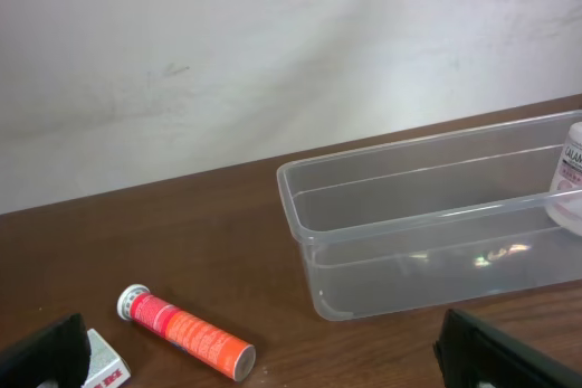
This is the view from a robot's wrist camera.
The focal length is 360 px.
Prompt: For alignment with the container @ (x=426, y=230), is a left correction of the hand required?
Response: no

Prompt: How far does the hand need to go straight ahead to be even with the container @ (x=426, y=230) in centimeters? Digits only.
Response: 14.9

